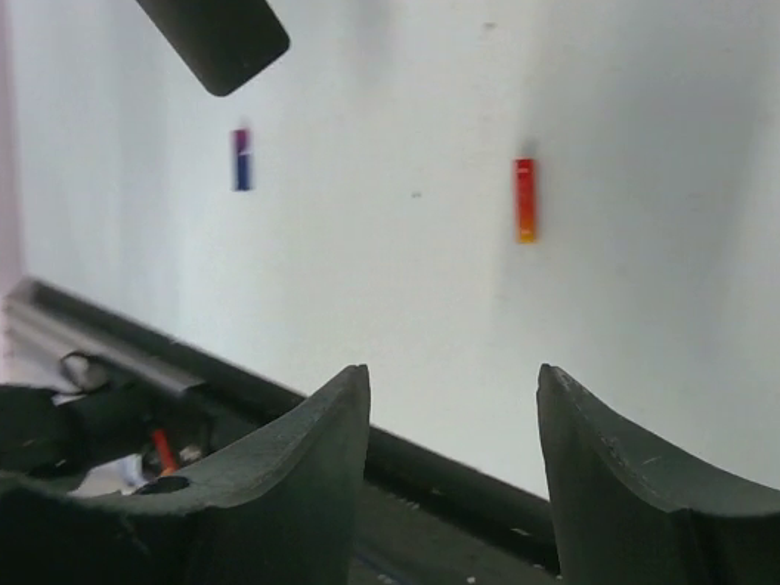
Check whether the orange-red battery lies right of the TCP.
Yes.
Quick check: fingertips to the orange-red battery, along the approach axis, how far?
0.163 metres.
